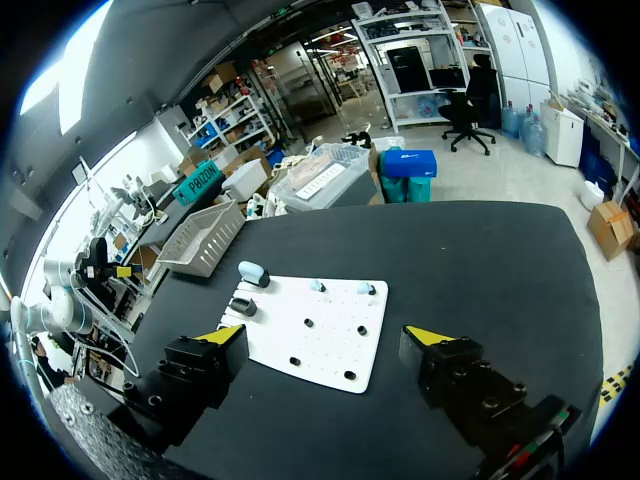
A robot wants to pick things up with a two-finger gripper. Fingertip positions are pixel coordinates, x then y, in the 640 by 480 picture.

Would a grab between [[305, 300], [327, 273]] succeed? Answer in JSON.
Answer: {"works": true}

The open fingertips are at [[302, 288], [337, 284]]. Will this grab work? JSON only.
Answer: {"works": true}

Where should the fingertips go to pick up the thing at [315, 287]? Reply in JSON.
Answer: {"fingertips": [[313, 297], [324, 278]]}

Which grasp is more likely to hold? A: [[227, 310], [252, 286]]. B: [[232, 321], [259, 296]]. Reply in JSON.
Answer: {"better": "B", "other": "slips"}

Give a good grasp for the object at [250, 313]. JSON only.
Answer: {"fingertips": [[246, 294], [248, 326]]}

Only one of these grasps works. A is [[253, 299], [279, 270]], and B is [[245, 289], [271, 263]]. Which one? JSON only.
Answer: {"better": "B", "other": "slips"}

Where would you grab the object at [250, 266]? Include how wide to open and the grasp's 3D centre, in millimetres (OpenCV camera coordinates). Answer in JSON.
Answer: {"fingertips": [[252, 295], [261, 261]], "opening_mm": 75, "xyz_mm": [-123, 48, 371]}

